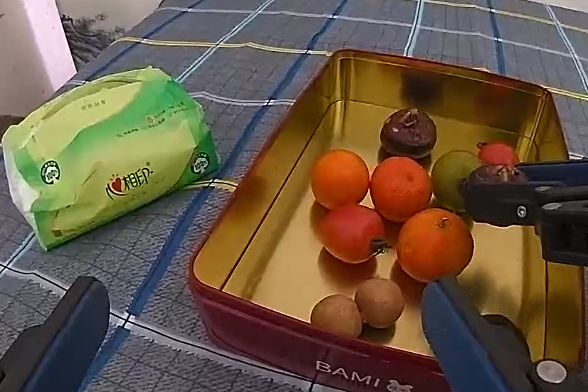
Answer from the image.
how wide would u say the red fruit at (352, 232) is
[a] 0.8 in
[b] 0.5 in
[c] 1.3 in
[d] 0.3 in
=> c
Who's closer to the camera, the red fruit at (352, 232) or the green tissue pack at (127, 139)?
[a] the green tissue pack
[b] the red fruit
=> b
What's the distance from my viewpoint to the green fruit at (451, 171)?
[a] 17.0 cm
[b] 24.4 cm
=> b
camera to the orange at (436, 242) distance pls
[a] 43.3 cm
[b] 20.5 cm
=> b
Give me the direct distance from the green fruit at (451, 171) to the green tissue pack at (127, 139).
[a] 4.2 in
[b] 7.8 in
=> b
